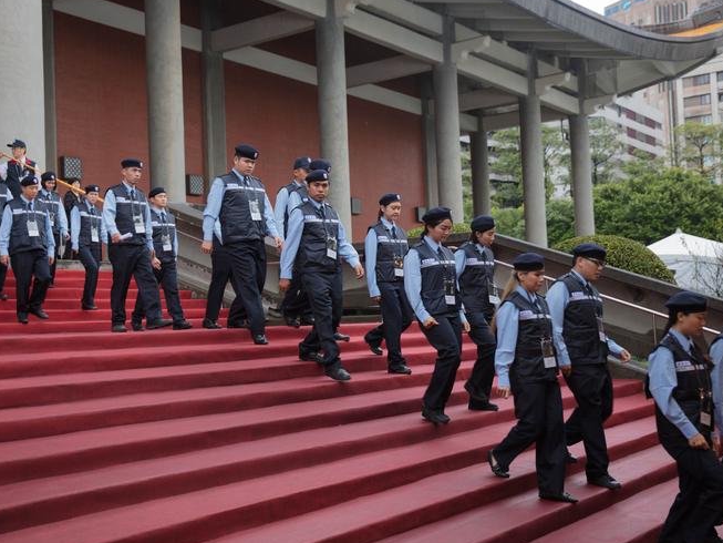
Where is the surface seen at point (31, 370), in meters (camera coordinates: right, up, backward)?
(-2.65, -0.80, -6.84)

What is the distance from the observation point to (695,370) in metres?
5.47

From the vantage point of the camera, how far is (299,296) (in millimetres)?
9889

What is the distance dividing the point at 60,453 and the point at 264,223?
162 inches

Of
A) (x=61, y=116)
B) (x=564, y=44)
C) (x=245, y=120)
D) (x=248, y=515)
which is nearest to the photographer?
(x=248, y=515)

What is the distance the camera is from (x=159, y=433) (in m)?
5.95

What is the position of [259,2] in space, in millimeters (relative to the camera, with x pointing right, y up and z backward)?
(-2542, 6700, -21403)

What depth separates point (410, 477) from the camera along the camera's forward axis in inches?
250

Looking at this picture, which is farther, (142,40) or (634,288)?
(142,40)

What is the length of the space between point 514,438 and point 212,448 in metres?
2.17

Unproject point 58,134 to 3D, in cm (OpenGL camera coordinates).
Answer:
(-630, 284, -1770)

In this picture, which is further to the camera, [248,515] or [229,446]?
[229,446]

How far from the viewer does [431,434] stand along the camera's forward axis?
7325 millimetres

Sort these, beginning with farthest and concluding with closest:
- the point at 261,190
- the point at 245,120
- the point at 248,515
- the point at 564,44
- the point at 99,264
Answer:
the point at 564,44 > the point at 245,120 > the point at 99,264 > the point at 261,190 > the point at 248,515

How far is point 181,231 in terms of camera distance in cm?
1376

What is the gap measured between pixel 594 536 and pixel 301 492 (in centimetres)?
202

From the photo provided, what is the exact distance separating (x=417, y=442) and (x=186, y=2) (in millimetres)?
16175

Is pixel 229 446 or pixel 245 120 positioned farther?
pixel 245 120

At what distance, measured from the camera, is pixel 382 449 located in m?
6.83

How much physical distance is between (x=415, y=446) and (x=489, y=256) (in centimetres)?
240

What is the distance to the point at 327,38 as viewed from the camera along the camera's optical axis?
1949 cm

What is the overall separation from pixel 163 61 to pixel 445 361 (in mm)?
10900

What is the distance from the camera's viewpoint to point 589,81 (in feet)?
101
